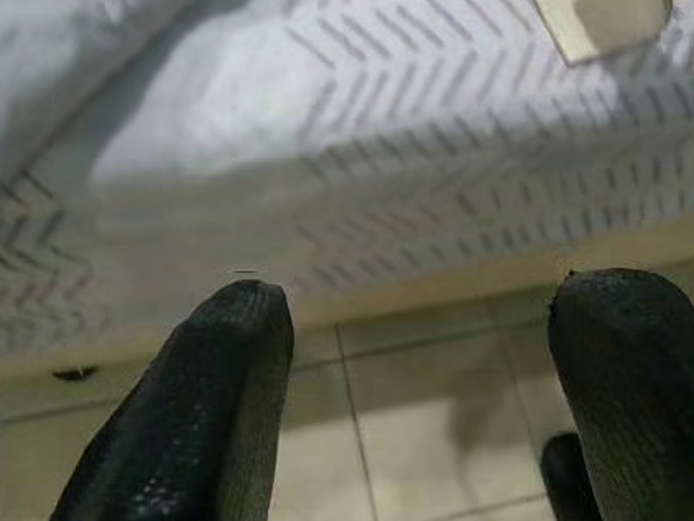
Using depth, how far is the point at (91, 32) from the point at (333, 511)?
0.547 meters
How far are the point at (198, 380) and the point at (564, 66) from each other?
Roughly 0.348 meters in a straight line.
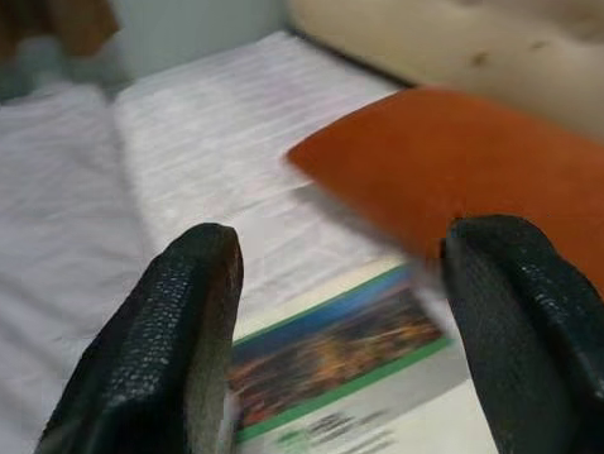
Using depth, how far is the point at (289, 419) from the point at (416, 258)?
0.203 meters
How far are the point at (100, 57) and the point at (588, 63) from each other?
Roughly 0.768 meters in a straight line.
